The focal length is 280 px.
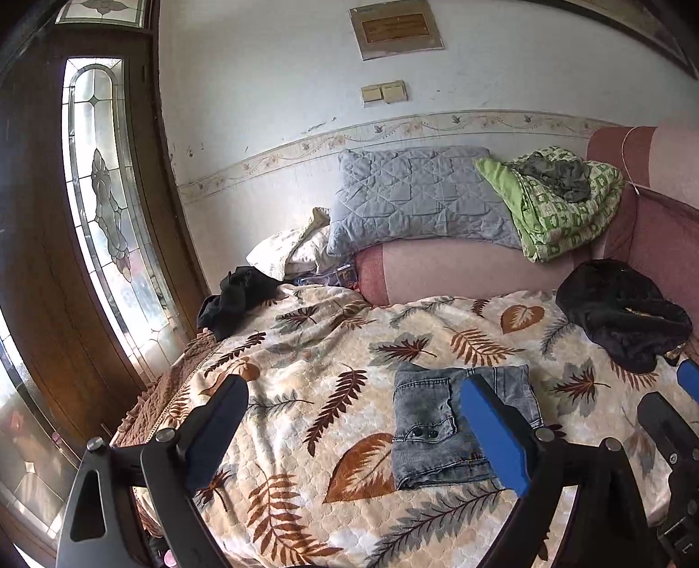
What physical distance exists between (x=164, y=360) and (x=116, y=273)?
450 mm

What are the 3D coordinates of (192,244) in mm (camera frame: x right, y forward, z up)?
(-799, 1251, 213)

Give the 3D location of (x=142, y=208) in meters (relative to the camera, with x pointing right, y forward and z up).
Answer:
(-0.920, 0.950, 0.352)

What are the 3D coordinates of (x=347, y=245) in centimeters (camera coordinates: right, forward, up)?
(-0.7, 86.2, 11.9)

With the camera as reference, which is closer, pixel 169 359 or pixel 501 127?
pixel 501 127

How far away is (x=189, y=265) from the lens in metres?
1.230

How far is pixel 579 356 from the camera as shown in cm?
41.7

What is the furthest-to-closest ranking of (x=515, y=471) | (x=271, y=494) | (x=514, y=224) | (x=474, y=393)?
(x=514, y=224), (x=271, y=494), (x=474, y=393), (x=515, y=471)

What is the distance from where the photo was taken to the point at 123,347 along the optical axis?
814mm

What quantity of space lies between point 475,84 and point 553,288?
0.794 metres

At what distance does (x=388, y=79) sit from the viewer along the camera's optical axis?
851mm

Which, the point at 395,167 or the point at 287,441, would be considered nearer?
the point at 287,441

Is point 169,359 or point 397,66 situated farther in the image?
point 169,359

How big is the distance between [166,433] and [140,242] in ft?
4.099

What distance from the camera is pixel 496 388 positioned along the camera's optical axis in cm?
37.5

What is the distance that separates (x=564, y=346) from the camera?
459 millimetres

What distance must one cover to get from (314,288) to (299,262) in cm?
10.0

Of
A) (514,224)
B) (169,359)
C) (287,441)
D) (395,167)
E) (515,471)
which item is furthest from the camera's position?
(169,359)

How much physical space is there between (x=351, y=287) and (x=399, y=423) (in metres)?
0.576

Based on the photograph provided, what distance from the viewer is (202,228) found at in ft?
4.180

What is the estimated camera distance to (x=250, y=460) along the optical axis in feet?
1.220

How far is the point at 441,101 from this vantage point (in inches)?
33.12

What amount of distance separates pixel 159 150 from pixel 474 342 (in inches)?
59.51
